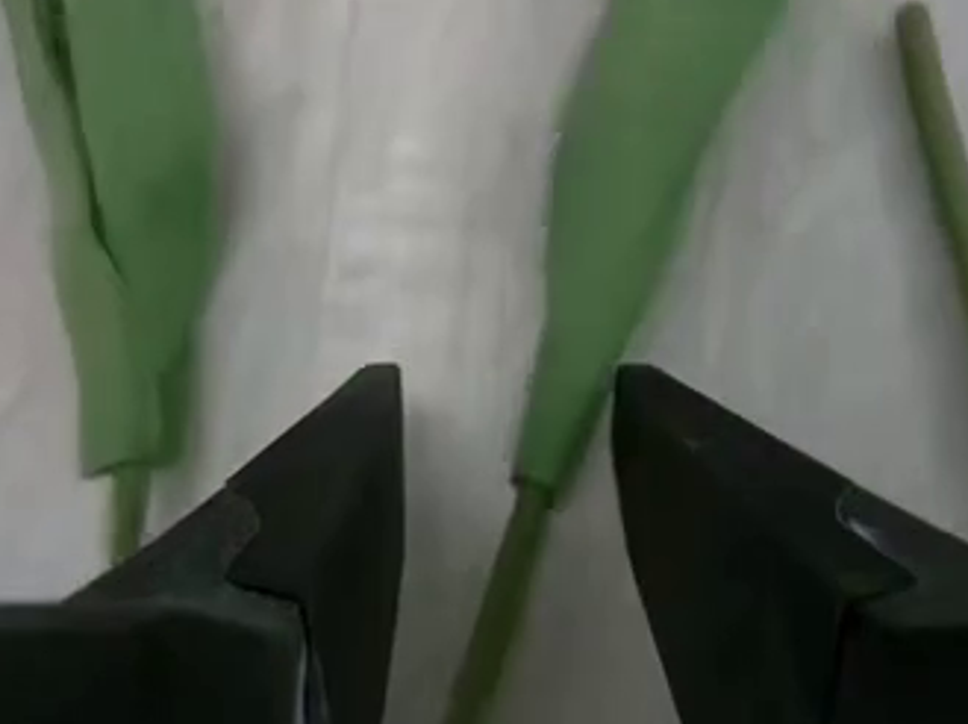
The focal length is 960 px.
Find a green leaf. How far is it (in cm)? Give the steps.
Pixel: (695, 16)
Edge pixels: (607, 35), (731, 96)
Apparent span = √((731 − 607)² + (96 − 35)²) = 138 px
Actual span ≈ 1.8 cm
Distance = focal length × actual span ÷ apparent span = 960 × 1.8 ÷ 138 = 12.5 cm
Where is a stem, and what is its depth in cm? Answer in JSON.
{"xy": [945, 151], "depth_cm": 11.4}
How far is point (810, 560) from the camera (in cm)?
6.3
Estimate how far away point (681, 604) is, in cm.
8.4
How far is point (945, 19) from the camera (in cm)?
12.4
